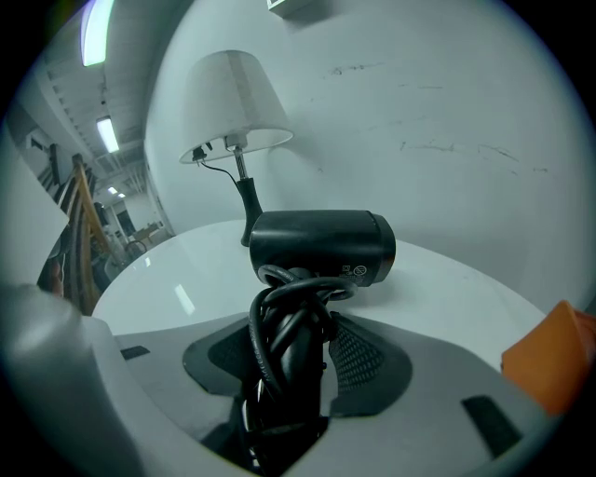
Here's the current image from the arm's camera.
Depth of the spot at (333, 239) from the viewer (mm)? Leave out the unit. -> 107
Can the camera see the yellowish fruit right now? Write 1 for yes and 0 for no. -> 0
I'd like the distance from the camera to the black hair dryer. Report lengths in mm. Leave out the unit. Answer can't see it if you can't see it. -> 107
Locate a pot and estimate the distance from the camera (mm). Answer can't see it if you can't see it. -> can't see it
